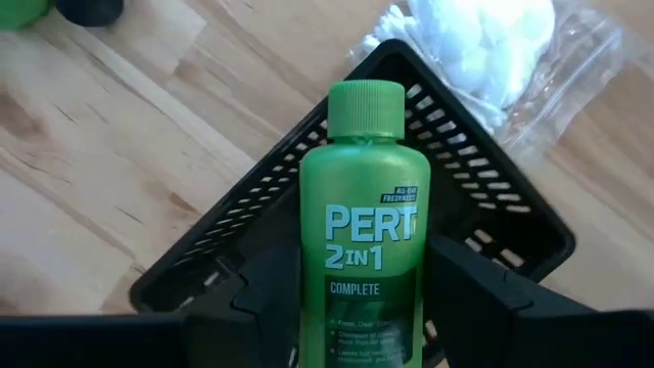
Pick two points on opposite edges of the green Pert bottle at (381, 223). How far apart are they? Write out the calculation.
True size ≈ 3.4 cm
Endpoints: (301, 223), (426, 224)
Size in pixels = √((426 - 301)² + (224 - 223)²) = 125 px
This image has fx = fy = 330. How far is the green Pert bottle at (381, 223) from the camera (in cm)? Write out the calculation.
Depth = focal length × true size / size in pixels = 330 × 3.4 / 125 = 9.0 cm
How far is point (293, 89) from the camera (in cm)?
17.8
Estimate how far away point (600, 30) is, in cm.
16.7
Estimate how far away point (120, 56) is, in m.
0.180
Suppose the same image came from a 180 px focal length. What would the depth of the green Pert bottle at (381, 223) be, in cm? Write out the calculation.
Depth = focal length × true size / size in pixels = 180 × 3.4 / 125 = 4.9 cm
